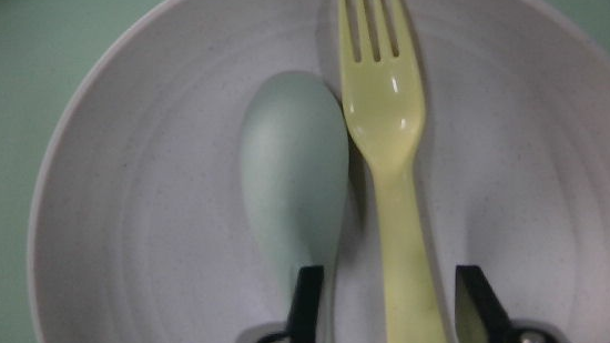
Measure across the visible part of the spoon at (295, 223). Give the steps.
Physical size ≈ 3.0 cm
Edges: (250, 223), (341, 223)
Apparent size = 341 - 250 = 91 px
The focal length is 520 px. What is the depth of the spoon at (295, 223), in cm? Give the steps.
Depth = focal length * physical size / apparent size = 520 * 3.0 / 91 = 17.1 cm
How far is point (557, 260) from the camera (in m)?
0.165
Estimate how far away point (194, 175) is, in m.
0.176
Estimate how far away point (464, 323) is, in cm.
14.6
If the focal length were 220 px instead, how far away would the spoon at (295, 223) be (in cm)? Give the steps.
Depth = focal length * physical size / apparent size = 220 * 3.0 / 91 = 7.3 cm
